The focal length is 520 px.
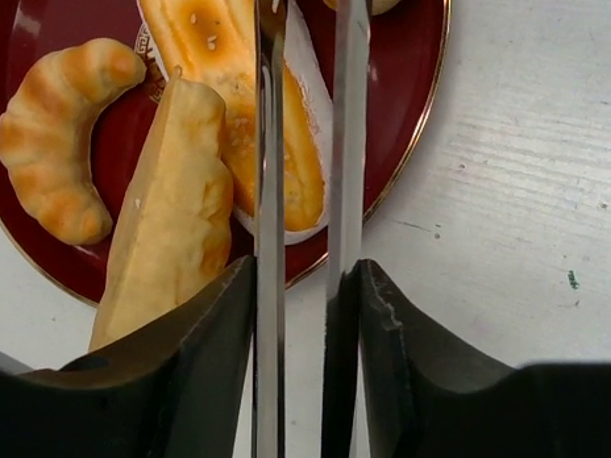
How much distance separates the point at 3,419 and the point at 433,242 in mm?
220

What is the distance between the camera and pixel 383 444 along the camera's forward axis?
8.9 cm

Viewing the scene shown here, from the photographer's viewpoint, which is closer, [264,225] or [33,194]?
[264,225]

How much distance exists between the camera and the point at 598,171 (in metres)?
0.22

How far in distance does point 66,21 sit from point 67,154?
3.81 inches

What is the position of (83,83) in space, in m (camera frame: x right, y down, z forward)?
(-0.124, -0.081, 0.290)

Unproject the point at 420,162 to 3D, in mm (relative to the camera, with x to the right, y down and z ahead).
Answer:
(56, -32, 247)

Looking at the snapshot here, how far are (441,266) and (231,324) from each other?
15.2cm

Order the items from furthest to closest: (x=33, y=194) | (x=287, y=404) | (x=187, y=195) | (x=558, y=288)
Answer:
(x=33, y=194) → (x=287, y=404) → (x=558, y=288) → (x=187, y=195)

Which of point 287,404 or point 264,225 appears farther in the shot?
point 287,404

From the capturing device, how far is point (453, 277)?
9.49 inches

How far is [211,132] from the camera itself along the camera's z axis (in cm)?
20.8

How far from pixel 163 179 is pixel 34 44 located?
0.21 metres

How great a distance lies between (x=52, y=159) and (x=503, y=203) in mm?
242

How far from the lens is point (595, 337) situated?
218 millimetres

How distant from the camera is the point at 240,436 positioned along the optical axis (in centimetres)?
28.3

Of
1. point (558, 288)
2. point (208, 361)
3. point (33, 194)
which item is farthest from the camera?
point (33, 194)

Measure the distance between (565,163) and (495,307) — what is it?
0.235 feet

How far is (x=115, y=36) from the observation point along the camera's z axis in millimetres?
314

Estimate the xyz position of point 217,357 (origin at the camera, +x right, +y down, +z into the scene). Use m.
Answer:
(-0.017, 0.025, 0.102)

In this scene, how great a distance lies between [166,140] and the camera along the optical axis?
20.0 centimetres

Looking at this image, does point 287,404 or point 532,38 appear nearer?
point 532,38

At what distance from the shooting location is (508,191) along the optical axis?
23.2 cm
